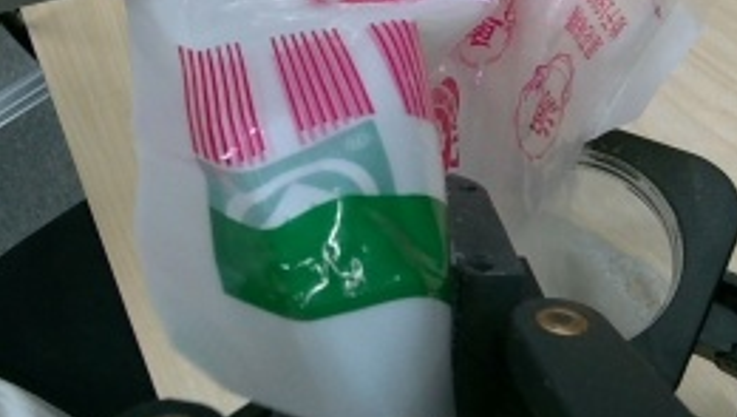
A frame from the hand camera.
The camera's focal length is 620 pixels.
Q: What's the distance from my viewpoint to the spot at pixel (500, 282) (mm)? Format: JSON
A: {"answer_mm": 78}
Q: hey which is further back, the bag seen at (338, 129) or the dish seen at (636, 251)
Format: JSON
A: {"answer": "dish"}
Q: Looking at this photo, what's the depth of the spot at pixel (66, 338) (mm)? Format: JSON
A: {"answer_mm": 394}
